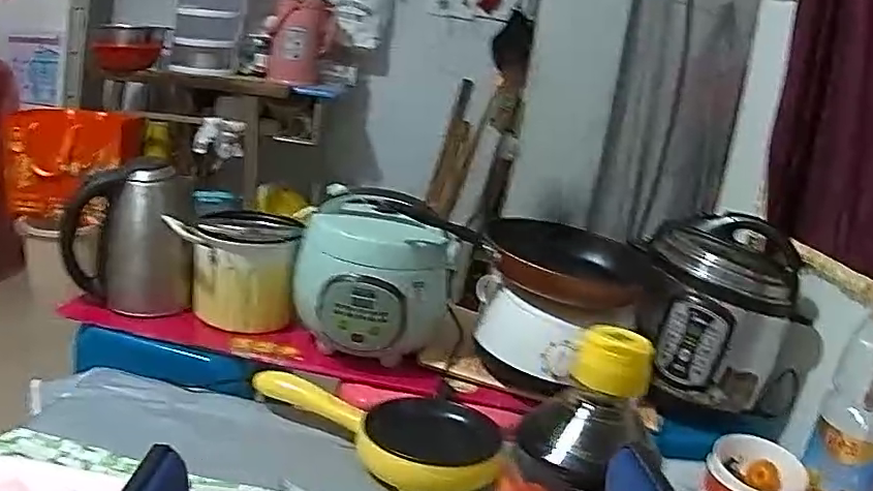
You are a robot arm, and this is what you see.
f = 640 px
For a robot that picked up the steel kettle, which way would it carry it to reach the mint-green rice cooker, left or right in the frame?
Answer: right
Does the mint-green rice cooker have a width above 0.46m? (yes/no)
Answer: no
